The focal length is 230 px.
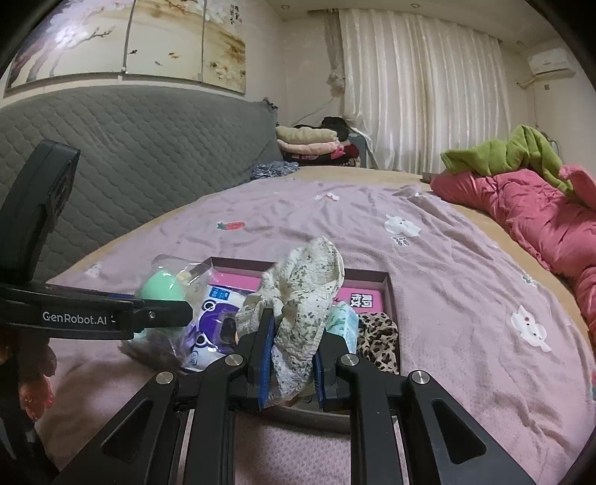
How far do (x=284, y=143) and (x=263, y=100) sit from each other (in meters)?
0.48

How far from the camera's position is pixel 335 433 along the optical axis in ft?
0.47

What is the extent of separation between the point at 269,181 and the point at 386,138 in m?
2.03

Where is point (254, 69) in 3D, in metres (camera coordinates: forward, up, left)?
(1.617, 1.739, 0.366)

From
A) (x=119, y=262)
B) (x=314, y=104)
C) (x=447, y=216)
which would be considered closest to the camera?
(x=119, y=262)

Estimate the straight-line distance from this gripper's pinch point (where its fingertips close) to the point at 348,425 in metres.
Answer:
0.10

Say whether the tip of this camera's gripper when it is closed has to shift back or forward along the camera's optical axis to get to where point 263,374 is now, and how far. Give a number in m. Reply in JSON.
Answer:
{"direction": "back", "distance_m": 0.055}

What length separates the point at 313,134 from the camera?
5.607 feet

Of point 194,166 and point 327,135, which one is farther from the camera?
point 327,135

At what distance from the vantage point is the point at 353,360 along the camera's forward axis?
0.08m

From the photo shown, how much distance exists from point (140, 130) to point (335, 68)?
2.52m

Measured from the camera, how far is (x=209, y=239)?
0.51m

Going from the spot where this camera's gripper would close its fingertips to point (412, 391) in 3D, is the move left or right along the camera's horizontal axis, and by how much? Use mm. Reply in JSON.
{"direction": "right", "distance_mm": 37}

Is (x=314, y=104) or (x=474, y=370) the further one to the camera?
(x=314, y=104)

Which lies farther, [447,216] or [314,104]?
[314,104]

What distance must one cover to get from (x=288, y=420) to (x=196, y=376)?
0.12 m

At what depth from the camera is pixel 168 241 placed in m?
0.51

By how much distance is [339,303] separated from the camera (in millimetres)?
199

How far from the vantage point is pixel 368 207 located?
644mm

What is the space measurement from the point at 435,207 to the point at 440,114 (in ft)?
7.75

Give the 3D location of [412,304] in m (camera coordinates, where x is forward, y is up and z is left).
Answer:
(0.281, -0.067, -0.162)

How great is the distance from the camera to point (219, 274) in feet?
1.29

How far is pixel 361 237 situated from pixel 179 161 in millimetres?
802

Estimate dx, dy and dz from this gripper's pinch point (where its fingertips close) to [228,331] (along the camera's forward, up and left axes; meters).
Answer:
(0.087, -0.039, 0.067)

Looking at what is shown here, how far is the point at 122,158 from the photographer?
56.5 centimetres

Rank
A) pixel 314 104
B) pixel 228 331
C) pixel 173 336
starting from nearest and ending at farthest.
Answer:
pixel 173 336
pixel 228 331
pixel 314 104

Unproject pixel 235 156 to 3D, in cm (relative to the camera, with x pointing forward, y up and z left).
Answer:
(119.9, 56.5, 33.3)
